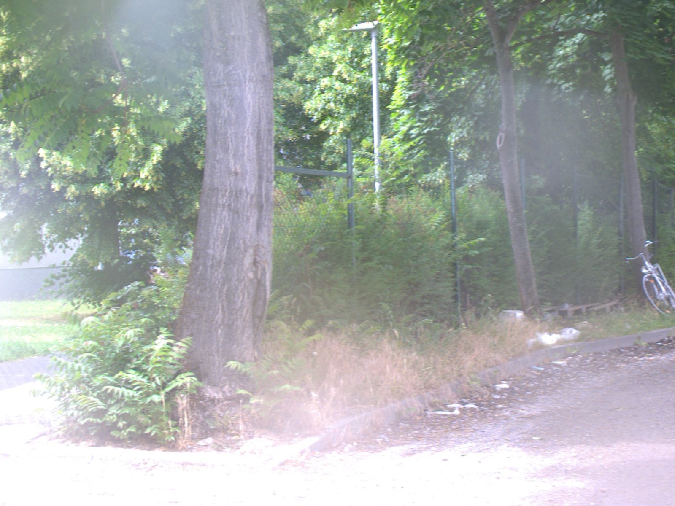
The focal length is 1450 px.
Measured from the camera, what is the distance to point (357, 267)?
12.5 meters

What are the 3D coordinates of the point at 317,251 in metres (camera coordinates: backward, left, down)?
(-12.17, 0.17, -0.01)

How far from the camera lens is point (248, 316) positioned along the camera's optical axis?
9.62 m

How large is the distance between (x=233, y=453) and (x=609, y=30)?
13397 mm

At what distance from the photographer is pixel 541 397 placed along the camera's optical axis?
39.5 ft

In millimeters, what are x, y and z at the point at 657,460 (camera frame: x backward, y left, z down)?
(-8978, -1986, 1278)

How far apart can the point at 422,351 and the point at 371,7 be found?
9.39 ft

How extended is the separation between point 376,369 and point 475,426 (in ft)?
2.71

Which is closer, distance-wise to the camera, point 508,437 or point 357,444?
point 357,444

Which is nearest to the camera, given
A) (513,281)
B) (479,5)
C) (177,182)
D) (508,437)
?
(508,437)

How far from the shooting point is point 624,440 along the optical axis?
9724 millimetres

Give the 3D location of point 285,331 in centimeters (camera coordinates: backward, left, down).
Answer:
(-1103, 40, 60)

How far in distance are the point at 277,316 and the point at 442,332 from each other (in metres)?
4.63

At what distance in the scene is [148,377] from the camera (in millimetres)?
9626

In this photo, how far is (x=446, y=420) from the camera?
10.9 metres

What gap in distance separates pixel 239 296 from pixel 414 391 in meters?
1.90

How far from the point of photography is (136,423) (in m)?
9.43

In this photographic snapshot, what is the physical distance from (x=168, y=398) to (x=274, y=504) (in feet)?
5.71

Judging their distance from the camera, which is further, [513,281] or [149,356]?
[513,281]

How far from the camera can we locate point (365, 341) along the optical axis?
10.8m

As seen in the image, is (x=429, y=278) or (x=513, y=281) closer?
(x=429, y=278)

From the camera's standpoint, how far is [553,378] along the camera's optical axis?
44.0 ft

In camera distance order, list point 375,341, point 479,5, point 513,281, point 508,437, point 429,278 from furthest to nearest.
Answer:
point 513,281
point 479,5
point 429,278
point 375,341
point 508,437
